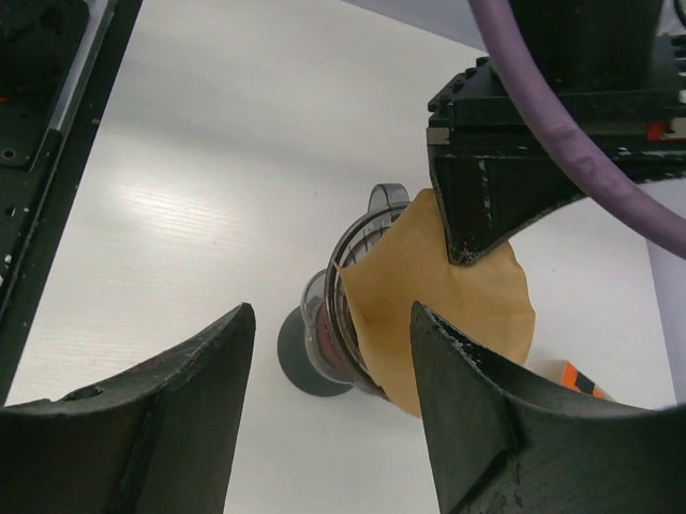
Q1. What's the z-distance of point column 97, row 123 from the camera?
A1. Approximately 15.8 in

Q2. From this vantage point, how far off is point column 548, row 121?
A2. Approximately 3.7 in

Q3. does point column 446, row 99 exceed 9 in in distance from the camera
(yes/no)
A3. No

